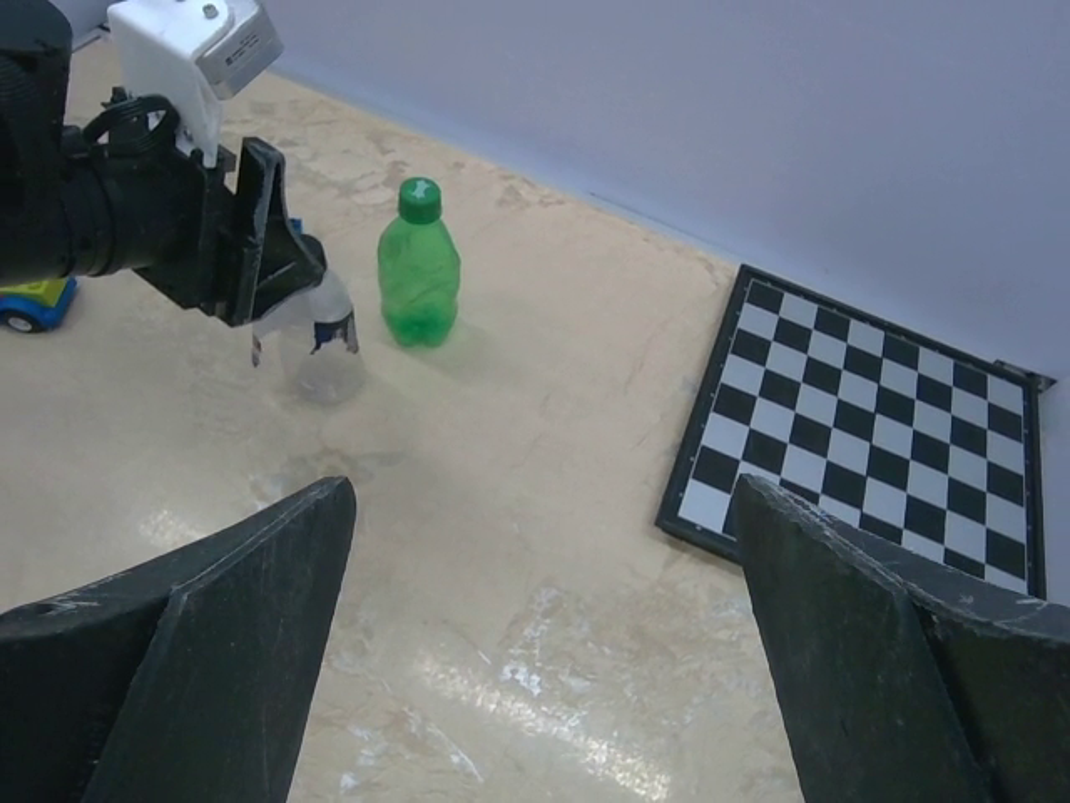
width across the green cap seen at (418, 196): 2.9 centimeters
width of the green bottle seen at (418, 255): 6.2 centimeters
